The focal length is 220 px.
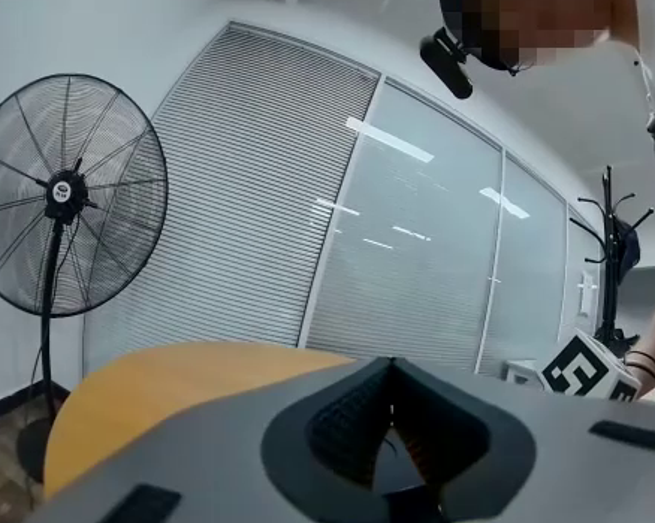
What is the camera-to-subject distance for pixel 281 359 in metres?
0.731

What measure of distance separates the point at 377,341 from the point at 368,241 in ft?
1.695

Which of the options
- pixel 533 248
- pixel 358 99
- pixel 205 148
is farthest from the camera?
pixel 533 248

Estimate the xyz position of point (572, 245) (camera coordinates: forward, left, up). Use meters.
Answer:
(1.465, -2.482, 0.136)

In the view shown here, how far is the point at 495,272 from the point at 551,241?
2.972 feet

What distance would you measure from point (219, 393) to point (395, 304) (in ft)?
2.937

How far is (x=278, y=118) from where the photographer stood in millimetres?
1079

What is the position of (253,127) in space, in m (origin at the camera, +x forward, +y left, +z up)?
(1.058, 0.402, 0.667)

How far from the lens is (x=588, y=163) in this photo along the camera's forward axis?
1.625 meters

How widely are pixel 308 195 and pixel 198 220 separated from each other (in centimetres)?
52.7

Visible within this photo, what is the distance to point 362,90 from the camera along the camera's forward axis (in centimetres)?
116.5

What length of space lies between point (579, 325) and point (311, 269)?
2.883 metres

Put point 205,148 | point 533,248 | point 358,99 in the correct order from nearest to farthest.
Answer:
1. point 205,148
2. point 358,99
3. point 533,248

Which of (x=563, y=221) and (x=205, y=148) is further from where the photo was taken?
(x=563, y=221)

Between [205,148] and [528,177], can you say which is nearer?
[205,148]

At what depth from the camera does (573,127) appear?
1.440 m

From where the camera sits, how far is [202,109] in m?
1.015

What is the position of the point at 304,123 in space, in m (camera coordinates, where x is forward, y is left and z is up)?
(1.100, 0.150, 0.727)

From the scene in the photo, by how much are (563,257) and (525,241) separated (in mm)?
714

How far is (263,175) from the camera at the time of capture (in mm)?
1060

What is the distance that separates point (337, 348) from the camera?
106.7cm

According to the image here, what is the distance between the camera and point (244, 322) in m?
1.018

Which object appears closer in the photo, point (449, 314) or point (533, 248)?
point (449, 314)
